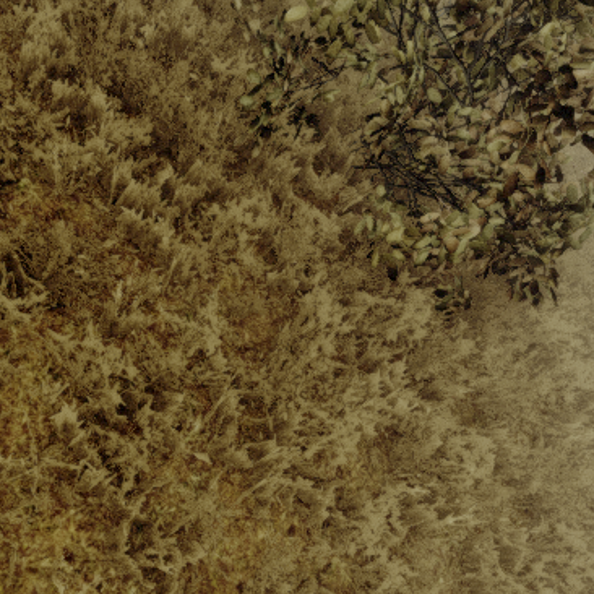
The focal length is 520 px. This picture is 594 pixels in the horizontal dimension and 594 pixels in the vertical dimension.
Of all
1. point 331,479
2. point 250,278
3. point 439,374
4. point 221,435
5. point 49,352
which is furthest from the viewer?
point 439,374

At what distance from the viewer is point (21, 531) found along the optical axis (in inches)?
108

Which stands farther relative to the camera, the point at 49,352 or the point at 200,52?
the point at 200,52

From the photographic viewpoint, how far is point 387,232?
4.05m

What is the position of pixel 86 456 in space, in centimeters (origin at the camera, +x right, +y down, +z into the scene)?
(-125, 95, 292)

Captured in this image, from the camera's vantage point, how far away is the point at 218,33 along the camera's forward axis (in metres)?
4.62

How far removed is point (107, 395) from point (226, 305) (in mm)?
1373

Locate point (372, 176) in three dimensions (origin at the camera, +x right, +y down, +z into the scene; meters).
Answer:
(0.71, -1.16, 5.24)

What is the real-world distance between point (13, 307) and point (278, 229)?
238 centimetres

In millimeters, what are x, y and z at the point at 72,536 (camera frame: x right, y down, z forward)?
(-1319, 1405, 2857)

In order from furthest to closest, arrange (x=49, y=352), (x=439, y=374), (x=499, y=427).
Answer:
(x=499, y=427) > (x=439, y=374) > (x=49, y=352)

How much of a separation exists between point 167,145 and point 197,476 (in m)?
2.64

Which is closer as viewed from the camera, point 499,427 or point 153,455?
point 153,455

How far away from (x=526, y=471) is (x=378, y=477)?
5.22 ft

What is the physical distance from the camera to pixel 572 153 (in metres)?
7.80

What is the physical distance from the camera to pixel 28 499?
272 centimetres

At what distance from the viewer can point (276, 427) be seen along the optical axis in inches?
148

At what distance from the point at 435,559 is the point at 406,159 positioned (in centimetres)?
357

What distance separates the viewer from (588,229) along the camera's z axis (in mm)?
4080

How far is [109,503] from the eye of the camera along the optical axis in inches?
116

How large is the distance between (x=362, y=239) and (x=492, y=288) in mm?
1283

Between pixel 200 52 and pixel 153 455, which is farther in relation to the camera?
pixel 200 52

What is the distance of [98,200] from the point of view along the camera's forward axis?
3.81 m
